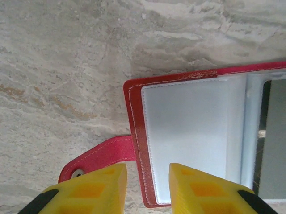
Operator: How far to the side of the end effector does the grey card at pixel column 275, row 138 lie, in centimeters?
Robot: right by 8.1 centimeters
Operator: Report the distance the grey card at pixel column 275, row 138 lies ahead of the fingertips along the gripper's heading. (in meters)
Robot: 0.023 meters
